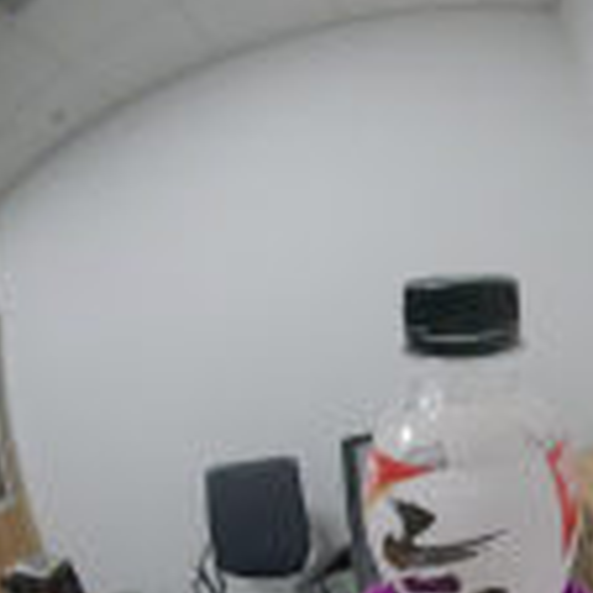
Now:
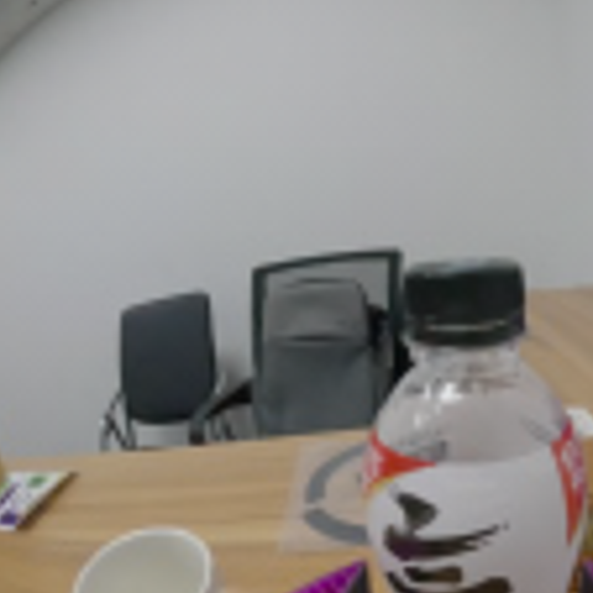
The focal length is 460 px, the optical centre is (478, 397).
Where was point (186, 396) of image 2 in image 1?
[280, 554]
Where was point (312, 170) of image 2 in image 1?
[387, 336]
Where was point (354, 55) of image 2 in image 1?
[413, 214]
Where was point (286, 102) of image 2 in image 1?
[353, 265]
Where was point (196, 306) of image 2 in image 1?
[285, 471]
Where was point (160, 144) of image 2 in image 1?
[230, 303]
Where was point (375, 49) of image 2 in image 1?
[432, 207]
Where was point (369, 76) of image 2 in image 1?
[431, 236]
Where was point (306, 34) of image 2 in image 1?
[363, 191]
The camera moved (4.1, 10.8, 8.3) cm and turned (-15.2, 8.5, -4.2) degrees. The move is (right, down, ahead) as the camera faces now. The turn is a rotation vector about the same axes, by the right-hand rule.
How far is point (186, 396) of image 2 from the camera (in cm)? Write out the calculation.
Same point in image 1: (280, 554)
Lens distortion: too large to triangulate
Estimated depth ~ 119.3 cm
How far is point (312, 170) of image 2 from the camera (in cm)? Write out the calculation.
Same point in image 1: (387, 336)
Lens distortion: too large to triangulate
Estimated depth ~ 131.5 cm
